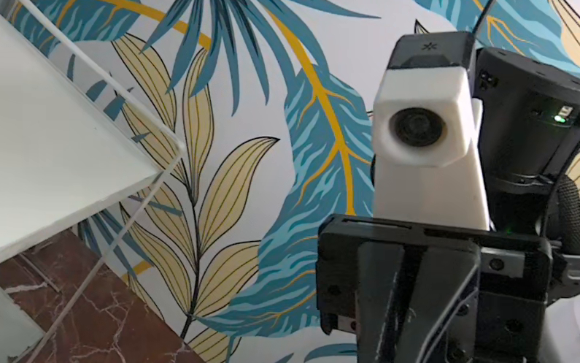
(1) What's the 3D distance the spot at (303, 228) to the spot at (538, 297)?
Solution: 55.4cm
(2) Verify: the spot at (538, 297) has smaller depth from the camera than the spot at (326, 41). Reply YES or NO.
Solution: YES
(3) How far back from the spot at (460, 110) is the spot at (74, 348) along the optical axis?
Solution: 40.6cm
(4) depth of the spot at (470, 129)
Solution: 20.3cm
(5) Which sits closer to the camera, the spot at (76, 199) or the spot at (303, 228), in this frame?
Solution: The spot at (76, 199)
